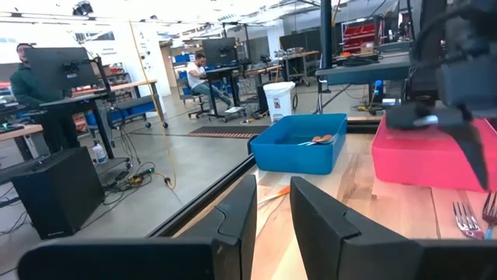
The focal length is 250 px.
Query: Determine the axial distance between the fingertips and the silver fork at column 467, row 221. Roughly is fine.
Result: 0.18 meters.
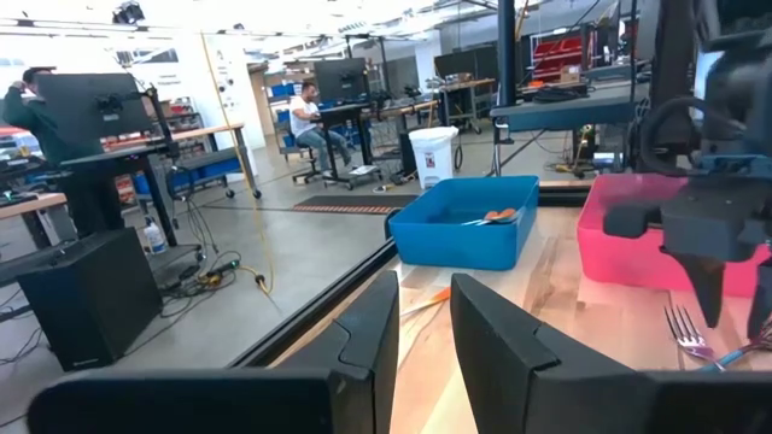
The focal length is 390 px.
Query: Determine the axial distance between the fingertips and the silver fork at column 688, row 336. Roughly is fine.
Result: 0.20 meters.
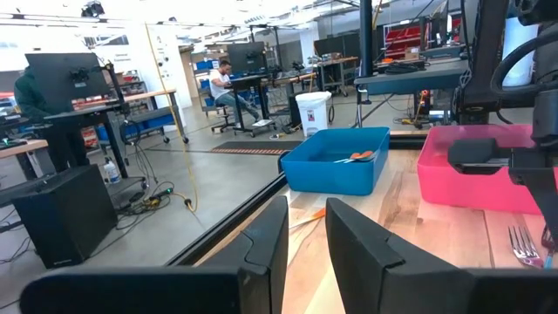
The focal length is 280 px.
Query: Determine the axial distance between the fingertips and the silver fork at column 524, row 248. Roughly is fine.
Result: 0.18 meters.
